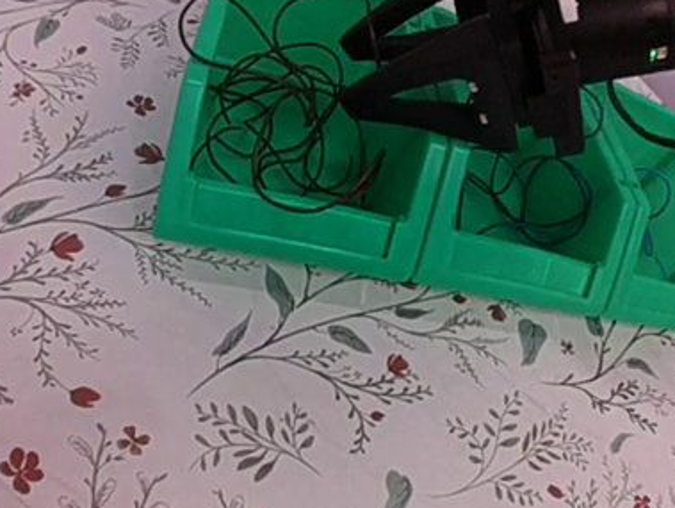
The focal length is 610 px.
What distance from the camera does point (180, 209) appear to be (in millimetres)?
250

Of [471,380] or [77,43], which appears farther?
[77,43]

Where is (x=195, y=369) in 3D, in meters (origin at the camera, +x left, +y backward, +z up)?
(0.061, -0.250, -0.049)

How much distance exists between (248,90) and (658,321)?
28.3 cm

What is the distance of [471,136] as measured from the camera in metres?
0.261

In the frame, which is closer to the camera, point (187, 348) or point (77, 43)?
point (187, 348)

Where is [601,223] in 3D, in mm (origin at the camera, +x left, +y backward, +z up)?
(-147, -318, 17)

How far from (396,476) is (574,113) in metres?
0.169

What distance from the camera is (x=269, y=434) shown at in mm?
244

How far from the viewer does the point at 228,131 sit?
0.322 meters

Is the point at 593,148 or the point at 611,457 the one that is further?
the point at 593,148

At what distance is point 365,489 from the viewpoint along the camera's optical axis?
24.3 cm

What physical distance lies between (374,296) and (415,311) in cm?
2.3

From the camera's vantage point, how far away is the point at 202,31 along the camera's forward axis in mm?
262

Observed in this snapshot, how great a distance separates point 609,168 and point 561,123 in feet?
0.354

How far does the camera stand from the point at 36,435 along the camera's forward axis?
207mm

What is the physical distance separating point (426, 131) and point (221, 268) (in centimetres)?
11.5

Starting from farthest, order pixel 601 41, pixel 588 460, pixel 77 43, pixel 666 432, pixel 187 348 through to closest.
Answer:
pixel 77 43 → pixel 666 432 → pixel 588 460 → pixel 187 348 → pixel 601 41

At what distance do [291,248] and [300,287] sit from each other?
3.4 cm

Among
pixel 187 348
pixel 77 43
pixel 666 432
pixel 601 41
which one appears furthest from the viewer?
pixel 77 43

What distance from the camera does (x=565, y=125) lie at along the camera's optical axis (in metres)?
0.232

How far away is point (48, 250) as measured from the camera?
25.7cm

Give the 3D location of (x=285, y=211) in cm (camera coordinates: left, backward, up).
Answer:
(2.2, -26.3, 1.9)
